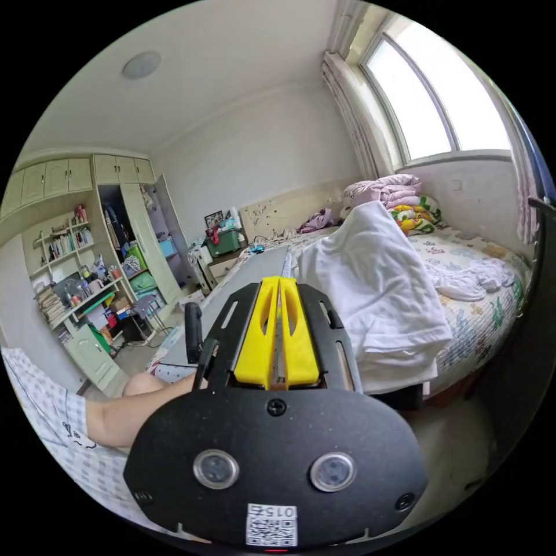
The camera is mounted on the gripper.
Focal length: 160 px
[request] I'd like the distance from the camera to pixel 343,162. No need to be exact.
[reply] 200cm
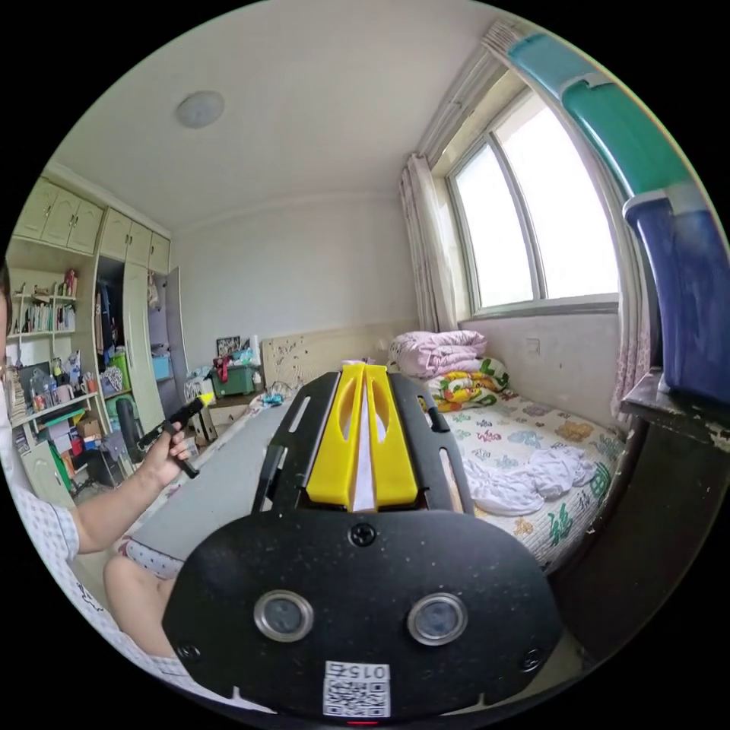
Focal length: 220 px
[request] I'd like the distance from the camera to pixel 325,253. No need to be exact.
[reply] 245cm
